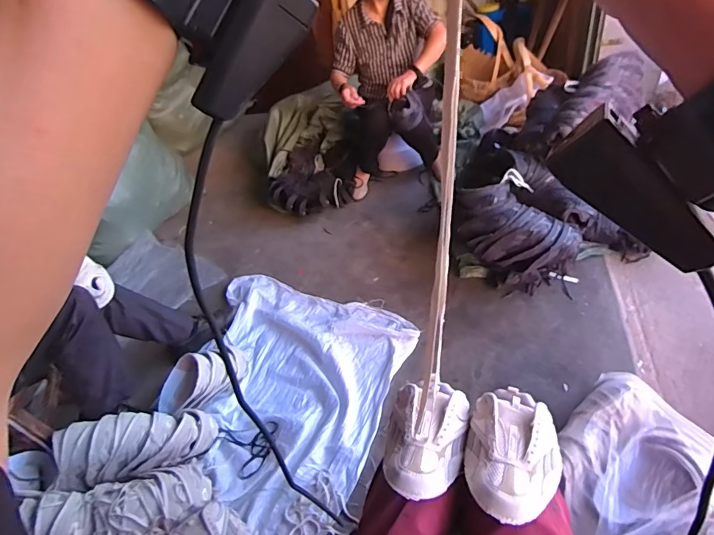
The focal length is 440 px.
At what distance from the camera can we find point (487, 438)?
0.645 meters

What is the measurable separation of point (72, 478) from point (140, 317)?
41.8 centimetres

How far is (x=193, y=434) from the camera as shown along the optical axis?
1119 mm

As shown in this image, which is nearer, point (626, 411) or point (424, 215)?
point (626, 411)

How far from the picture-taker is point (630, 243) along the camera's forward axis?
5.009 ft

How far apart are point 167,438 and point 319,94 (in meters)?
1.705

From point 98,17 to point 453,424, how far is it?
658 mm

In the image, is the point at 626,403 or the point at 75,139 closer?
the point at 75,139

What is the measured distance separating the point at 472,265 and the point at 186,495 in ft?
3.653

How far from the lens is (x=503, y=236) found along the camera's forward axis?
1358 mm

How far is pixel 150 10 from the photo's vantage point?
0.174m

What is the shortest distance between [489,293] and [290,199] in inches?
35.77

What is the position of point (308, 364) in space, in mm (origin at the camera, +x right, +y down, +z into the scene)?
(-146, 293, 1323)

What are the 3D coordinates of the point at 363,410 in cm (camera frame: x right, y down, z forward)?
(1.8, 39.3, 120.9)

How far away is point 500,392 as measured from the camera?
711mm

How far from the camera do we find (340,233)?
6.099ft

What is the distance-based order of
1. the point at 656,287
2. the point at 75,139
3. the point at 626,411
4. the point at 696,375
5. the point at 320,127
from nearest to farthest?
1. the point at 75,139
2. the point at 626,411
3. the point at 696,375
4. the point at 656,287
5. the point at 320,127

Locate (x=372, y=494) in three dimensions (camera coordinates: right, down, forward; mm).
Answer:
(23, 336, 651)

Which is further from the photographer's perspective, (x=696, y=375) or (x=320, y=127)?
(x=320, y=127)

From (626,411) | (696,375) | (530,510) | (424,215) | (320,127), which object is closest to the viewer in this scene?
(530,510)

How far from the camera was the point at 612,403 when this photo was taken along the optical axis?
3.181ft

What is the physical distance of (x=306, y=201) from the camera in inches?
72.41

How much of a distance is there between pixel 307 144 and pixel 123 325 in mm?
1256
